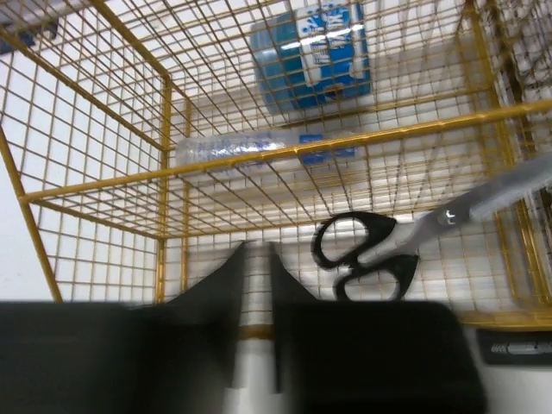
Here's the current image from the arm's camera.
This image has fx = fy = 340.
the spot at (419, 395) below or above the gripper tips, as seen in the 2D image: below
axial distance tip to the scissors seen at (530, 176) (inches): 0.6
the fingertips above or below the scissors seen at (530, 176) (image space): below
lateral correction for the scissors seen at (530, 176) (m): 0.110 to the right
